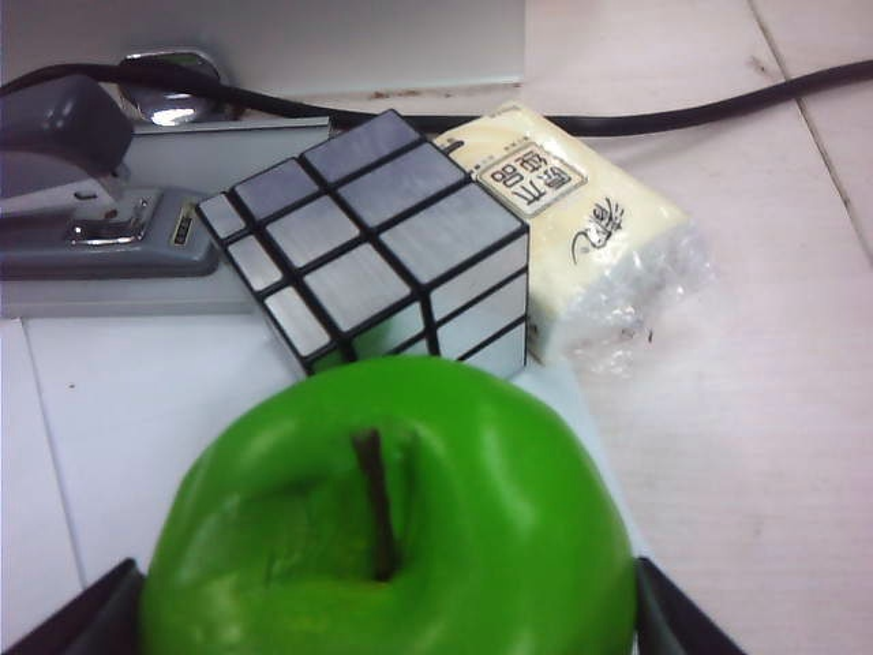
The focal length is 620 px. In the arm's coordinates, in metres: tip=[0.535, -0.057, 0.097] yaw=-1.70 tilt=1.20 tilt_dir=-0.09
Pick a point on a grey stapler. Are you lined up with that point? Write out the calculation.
Grey stapler: pixel (97, 184)
Going straight down, the gripper lands at: (386, 567)
Error right in the picture ≈ -0.099 m
Error up in the picture ≈ 0.115 m
Picture right, in the arm's axes = (cos(yaw), sin(yaw)) = (cos(-1.70), sin(-1.70)) = (-0.129, -0.992)
Picture up, in the arm's axes = (-sin(yaw), cos(yaw)) = (0.992, -0.129)
Move = error right * picture right + error up * picture up = -0.099 * (-0.129, -0.992) + 0.115 * (0.992, -0.129) = (0.127, 0.083) m
Target = tip + move = (0.535, -0.057) + (0.127, 0.083) = (0.662, 0.026) m
Length of the move = sqrt(0.127^2 + 0.083^2) = 0.152 m
Lined up (within 0.02 m)? 0.152 >= 0.02, so no
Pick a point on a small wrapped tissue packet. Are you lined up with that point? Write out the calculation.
Small wrapped tissue packet: pixel (588, 232)
Going straight down, the gripper lands at: (386, 567)
Error right in the picture ≈ 0.043 m
Error up in the picture ≈ 0.095 m
Picture right, in the arm's axes = (cos(yaw), sin(yaw)) = (cos(-1.70), sin(-1.70)) = (-0.129, -0.992)
Picture up, in the arm's axes = (-sin(yaw), cos(yaw)) = (0.992, -0.129)
Move = error right * picture right + error up * picture up = 0.043 * (-0.129, -0.992) + 0.095 * (0.992, -0.129) = (0.089, -0.055) m
Target = tip + move = (0.535, -0.057) + (0.089, -0.055) = (0.624, -0.112) m
Length of the move = sqrt(0.089^2 + (-0.055)^2) = 0.105 m
Lined up (within 0.02 m)? 0.105 >= 0.02, so no
